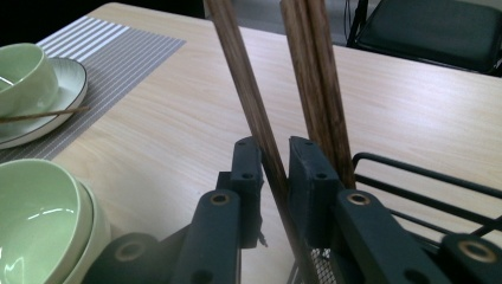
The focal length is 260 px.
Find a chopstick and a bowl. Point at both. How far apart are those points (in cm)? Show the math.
Chopstick: at (303, 12), depth: about 10.8 cm
Bowl: at (46, 202), depth: about 23.6 cm
Offset across the image: about 23.9 cm
Depth offset = 23.6 - 10.8 = 12.8 cm
Straight-line distance = sqrt(offset across the image^2 + depth offset^2) = sqrt(23.9^2 + 12.8^2) = 27.1 cm
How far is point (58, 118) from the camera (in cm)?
33.1
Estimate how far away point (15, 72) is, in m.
0.380
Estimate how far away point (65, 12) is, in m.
1.327
